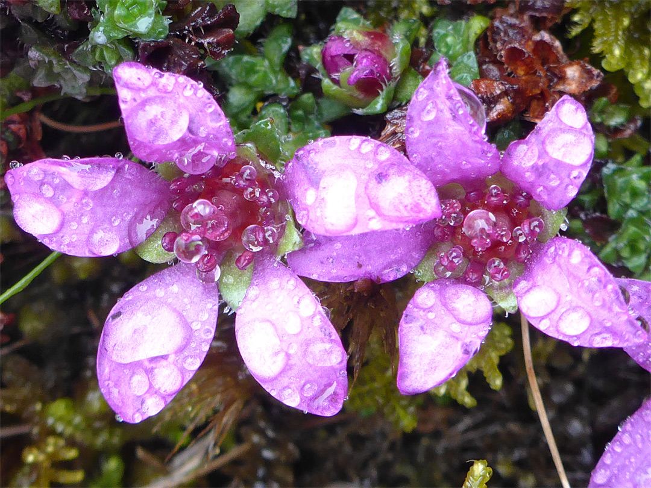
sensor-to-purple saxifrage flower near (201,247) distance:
4.1 centimeters.
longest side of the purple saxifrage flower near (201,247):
1.9 centimeters.
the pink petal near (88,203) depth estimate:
4.0 centimeters.
